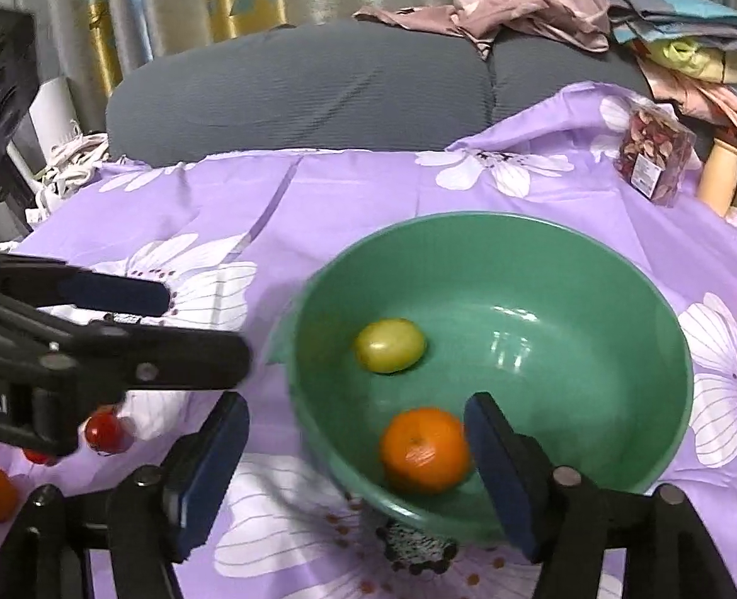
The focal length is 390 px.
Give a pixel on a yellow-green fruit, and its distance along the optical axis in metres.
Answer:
(392, 345), 0.231 metres

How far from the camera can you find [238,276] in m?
0.288

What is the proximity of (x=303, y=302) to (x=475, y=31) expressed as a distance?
1.769ft

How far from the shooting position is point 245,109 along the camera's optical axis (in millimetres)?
577

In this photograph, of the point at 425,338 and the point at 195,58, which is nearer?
the point at 425,338

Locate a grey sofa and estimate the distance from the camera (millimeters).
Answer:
[295,82], 549 millimeters

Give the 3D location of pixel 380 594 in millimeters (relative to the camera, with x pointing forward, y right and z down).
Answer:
(120, 5, 117)

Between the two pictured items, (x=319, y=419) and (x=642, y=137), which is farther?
(x=642, y=137)

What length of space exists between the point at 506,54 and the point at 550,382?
51.2 cm

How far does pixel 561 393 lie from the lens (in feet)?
0.703

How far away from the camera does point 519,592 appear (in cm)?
13.3

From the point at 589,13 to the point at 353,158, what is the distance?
16.83 inches

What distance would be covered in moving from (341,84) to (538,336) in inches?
19.49

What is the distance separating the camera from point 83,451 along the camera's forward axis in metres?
0.203

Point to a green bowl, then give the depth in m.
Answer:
[485, 222], 0.242 m

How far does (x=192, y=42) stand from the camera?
0.852 meters

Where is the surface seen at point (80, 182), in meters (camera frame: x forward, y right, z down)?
(0.606, -0.593, -0.243)

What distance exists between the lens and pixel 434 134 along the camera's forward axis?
555mm

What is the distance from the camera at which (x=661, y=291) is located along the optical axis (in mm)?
255

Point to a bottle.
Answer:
(722,172)

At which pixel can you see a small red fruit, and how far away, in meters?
(102,432), 0.197 meters

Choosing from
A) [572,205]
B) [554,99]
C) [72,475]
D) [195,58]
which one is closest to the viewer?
[72,475]
